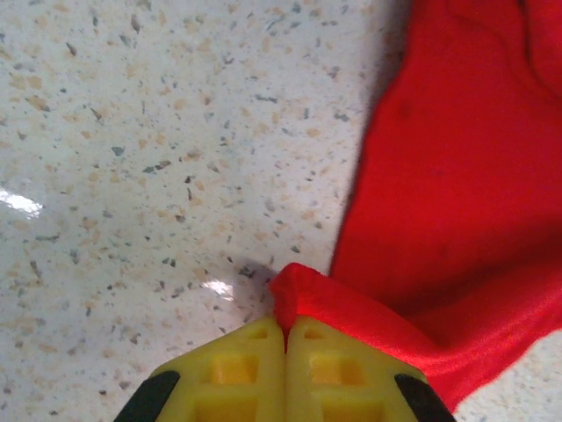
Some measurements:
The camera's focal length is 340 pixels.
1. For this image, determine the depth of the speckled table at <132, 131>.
8.5cm
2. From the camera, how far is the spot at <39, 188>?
8.2cm
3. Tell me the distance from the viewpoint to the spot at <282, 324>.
8.4cm
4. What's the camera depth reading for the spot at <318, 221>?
11.3cm
